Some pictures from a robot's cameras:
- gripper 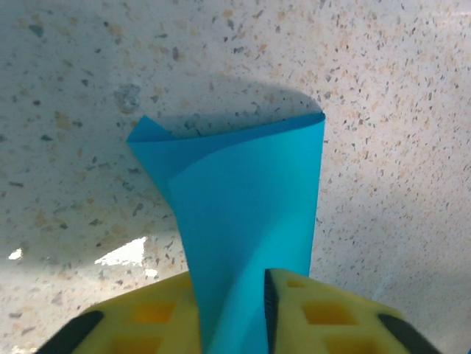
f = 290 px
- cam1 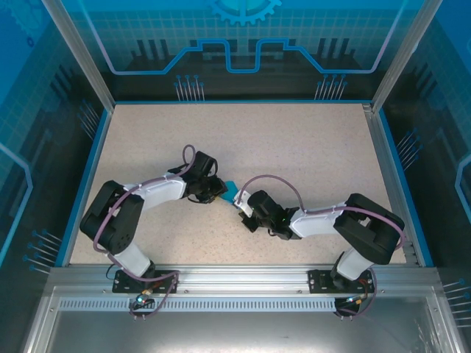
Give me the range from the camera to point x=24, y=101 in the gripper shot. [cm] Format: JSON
{"estimate_cm": 7.3}
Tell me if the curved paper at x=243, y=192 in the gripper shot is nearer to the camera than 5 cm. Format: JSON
{"estimate": false}
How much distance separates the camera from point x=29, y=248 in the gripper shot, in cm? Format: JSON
{"estimate_cm": 8.5}
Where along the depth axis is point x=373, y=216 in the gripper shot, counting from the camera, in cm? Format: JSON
{"estimate_cm": 17.9}
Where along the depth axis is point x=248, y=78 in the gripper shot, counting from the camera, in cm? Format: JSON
{"estimate_cm": 10.2}
